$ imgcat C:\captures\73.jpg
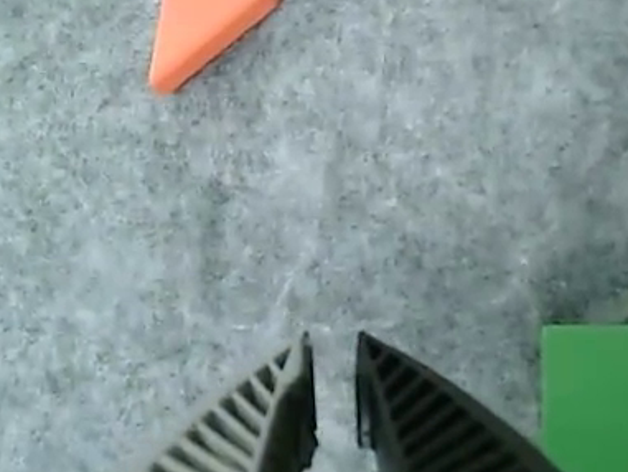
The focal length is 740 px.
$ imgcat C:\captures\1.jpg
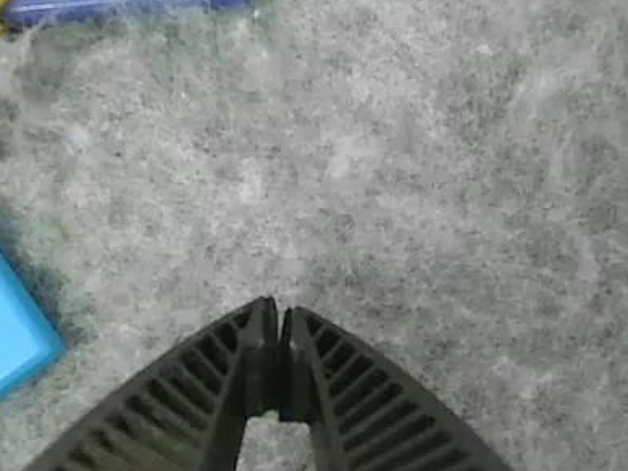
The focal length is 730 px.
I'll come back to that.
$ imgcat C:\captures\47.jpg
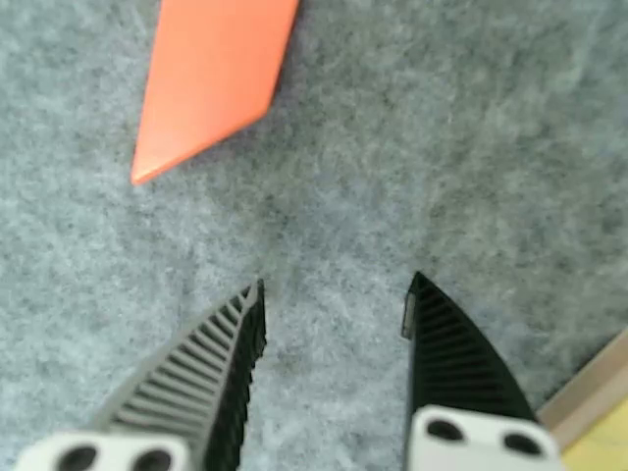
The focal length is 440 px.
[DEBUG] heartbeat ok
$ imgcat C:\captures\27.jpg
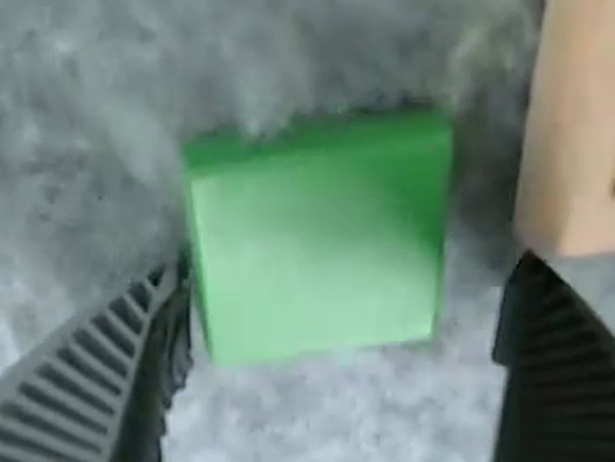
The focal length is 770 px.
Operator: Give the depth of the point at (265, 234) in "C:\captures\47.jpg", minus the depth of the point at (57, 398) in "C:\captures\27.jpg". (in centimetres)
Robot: 2.7cm
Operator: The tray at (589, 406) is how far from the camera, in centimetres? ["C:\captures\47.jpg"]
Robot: Roughly 13.4cm
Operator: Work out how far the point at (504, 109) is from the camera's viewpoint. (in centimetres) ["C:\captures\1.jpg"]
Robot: Roughly 14.4cm
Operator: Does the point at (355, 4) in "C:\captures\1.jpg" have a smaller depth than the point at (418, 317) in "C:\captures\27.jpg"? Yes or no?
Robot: No
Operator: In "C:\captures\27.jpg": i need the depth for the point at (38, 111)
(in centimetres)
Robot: Roughly 9.8cm
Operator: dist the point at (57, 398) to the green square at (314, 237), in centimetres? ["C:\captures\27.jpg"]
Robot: Roughly 3.9cm
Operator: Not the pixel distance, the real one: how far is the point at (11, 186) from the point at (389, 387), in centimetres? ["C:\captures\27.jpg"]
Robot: Roughly 7.3cm
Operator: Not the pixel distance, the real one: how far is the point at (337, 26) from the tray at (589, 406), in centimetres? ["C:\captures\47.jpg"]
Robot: Roughly 13.1cm
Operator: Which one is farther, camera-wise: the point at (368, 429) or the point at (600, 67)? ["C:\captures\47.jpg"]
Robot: The point at (368, 429)
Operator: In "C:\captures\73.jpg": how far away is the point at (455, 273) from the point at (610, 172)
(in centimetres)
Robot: Roughly 3.8cm
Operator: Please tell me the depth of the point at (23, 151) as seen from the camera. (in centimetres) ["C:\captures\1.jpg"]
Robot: Roughly 14.1cm
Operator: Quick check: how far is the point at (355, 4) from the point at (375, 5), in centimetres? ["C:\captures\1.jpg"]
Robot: Roughly 0.4cm
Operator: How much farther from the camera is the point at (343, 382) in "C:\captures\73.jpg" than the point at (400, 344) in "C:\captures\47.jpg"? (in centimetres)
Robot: 2.6cm
